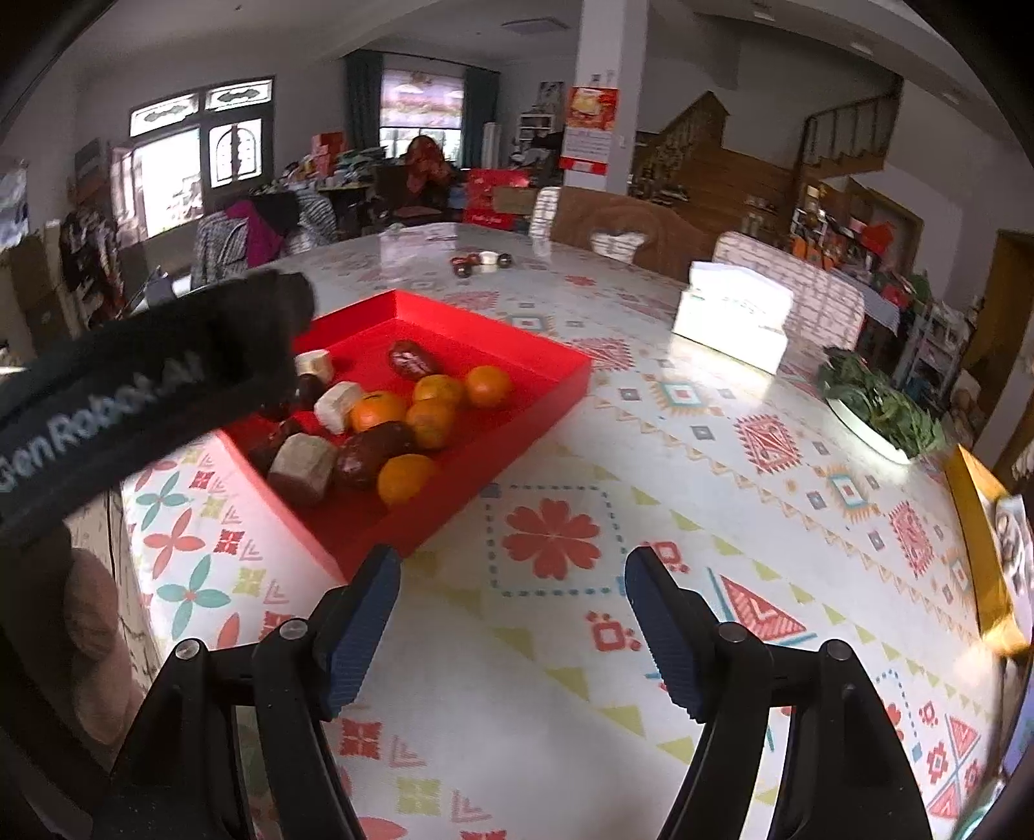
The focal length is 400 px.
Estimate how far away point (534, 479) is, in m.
0.240
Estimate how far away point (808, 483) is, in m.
0.256
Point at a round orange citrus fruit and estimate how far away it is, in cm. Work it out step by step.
Pixel: (400, 479)
Edge pixels: (382, 501), (421, 455)
Apparent size = sqrt((421 - 382)^2 + (501 - 455)^2) = 60 px
Physical size ≈ 3.1 cm
Depth = focal length * physical size / apparent size = 400 * 3.1 / 60 = 20.7 cm
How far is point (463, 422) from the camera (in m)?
0.270
